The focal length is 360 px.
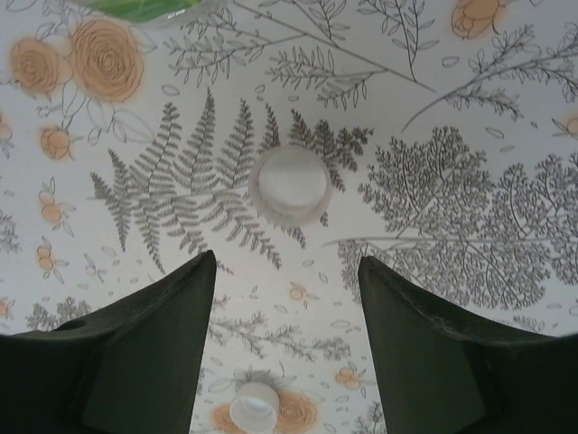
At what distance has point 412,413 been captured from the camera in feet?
0.277

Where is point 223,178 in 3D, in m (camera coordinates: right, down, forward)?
(-0.036, -0.020, 0.190)

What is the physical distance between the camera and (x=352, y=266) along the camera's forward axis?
7.72 inches

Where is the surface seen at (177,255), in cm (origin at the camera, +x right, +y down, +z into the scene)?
(-6.7, 2.4, 21.1)

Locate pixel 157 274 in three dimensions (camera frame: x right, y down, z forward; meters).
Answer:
(-0.082, 0.036, 0.217)

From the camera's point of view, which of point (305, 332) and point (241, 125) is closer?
point (241, 125)

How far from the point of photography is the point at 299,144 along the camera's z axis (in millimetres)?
178

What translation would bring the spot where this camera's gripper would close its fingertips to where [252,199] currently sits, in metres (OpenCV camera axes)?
(-0.019, -0.028, 0.042)

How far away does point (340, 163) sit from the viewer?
0.178 metres

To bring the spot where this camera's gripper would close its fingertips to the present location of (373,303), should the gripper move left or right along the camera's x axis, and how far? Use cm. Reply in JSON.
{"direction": "right", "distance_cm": 3.0}

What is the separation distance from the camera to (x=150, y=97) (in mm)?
181

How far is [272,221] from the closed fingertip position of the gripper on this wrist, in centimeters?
4.8

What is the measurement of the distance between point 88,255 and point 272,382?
0.143 m

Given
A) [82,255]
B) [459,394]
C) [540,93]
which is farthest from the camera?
[82,255]

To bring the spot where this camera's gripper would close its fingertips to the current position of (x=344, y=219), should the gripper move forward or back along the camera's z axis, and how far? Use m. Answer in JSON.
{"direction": "forward", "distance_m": 0.038}

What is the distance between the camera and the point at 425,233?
0.602 ft

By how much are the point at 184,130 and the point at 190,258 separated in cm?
7.4

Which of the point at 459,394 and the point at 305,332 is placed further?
the point at 305,332

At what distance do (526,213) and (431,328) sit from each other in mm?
134

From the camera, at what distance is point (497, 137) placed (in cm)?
16.3

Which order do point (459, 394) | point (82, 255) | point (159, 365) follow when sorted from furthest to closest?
point (82, 255) → point (159, 365) → point (459, 394)

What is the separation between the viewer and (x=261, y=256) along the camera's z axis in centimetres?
20.2

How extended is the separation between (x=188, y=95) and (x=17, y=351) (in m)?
0.155

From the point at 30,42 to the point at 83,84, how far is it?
33 millimetres

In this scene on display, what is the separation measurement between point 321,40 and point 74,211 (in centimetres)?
17.0

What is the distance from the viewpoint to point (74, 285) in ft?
0.755

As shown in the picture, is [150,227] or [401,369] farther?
[150,227]
